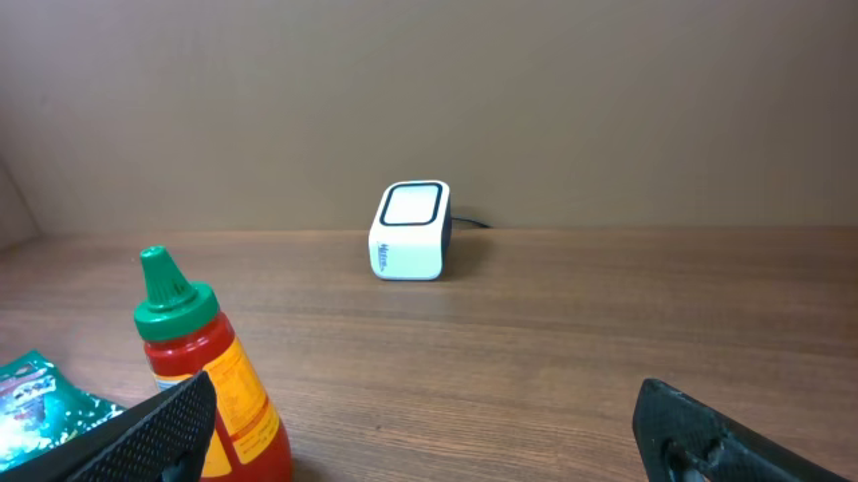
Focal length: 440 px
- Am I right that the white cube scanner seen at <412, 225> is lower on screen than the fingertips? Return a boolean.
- false
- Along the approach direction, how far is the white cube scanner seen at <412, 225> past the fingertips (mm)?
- 404 mm
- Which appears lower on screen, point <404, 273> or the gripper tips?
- the gripper tips
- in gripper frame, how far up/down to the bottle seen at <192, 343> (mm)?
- 68 mm down
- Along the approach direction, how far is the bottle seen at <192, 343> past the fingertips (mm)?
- 105 mm
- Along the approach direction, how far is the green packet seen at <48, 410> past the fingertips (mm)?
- 189 mm
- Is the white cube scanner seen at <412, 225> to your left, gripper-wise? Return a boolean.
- true
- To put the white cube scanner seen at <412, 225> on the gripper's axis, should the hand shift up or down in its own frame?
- down
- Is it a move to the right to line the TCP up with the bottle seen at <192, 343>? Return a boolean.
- false
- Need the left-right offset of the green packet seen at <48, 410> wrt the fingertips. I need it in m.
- 0.310 m to the left
